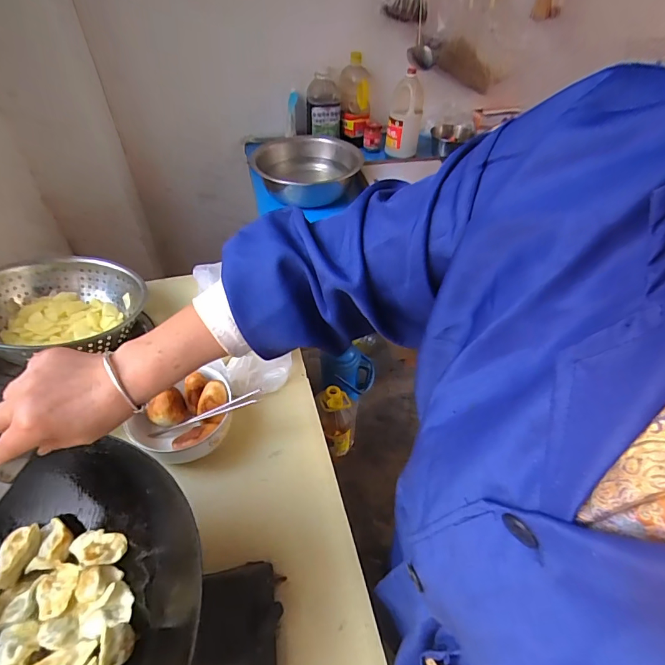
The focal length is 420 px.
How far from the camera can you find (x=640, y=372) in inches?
6.84

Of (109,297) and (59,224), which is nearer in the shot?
(109,297)

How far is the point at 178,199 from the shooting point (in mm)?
1664

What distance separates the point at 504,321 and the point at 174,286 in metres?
0.930

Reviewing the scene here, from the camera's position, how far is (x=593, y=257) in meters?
0.208

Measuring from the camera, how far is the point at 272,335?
1.270ft

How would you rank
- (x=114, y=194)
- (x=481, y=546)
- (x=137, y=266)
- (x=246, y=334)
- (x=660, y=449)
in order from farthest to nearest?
(x=137, y=266)
(x=114, y=194)
(x=246, y=334)
(x=481, y=546)
(x=660, y=449)

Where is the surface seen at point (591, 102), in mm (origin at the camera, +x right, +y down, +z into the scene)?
(135, -120, 217)

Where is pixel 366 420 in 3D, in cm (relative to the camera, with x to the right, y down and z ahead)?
(13.3, 34.6, 163.0)

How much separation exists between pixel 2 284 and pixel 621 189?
3.388 feet

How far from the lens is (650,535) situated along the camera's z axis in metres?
0.173

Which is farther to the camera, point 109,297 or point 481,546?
point 109,297

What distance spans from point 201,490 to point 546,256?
629mm

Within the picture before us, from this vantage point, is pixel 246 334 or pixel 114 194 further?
pixel 114 194

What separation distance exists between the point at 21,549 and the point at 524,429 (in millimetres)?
575

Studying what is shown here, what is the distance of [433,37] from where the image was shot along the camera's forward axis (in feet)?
4.683

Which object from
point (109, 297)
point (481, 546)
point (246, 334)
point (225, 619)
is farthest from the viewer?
point (109, 297)

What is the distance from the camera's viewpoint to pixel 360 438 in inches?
61.40

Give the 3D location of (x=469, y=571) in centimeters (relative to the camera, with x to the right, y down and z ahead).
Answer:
(8.3, 14.5, 25.3)

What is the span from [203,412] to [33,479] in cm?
25.6

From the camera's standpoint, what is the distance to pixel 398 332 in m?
0.416

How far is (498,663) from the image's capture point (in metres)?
0.242
